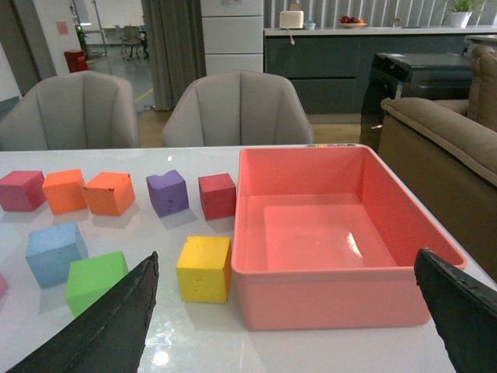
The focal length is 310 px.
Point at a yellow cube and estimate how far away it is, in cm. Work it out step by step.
Pixel: (204, 262)
Edge pixels: (203, 236), (203, 301)
Span in the image = 301 − 236 = 65 px
Real span ≈ 8.5 cm
Distance from the camera = focal length × real span ÷ span in the image = 310 × 8.5 ÷ 65 = 40.5 cm
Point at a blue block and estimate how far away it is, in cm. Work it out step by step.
Pixel: (56, 246)
Edge pixels: (49, 228), (64, 281)
Span in the image = √((64 − 49)² + (281 − 228)²) = 55 px
Real span ≈ 8.1 cm
Distance from the camera = focal length × real span ÷ span in the image = 310 × 8.1 ÷ 55 = 45.7 cm
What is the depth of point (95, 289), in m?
0.347
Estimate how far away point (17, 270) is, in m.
0.467
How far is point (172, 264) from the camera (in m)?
0.475
